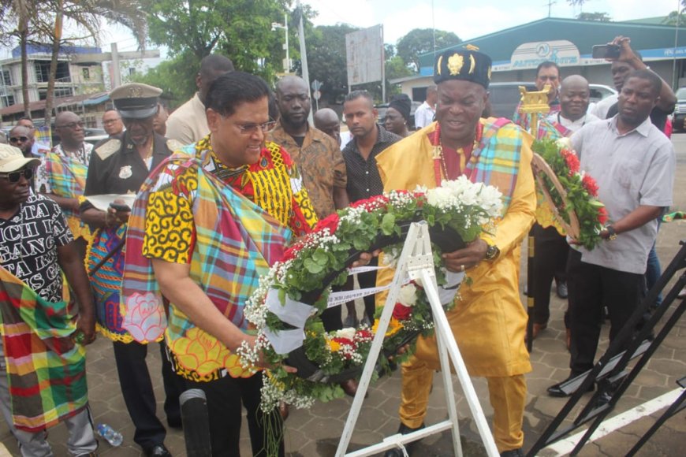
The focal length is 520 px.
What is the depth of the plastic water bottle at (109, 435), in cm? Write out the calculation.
Opposite edges: (96, 426), (122, 444)
True size ≈ 22.7 cm
Size in pixels = √((122 − 96)² + (444 − 426)²) = 32 px
Distance = focal length × true size ÷ size in pixels = 520 × 22.7 ÷ 32 = 368.9 cm
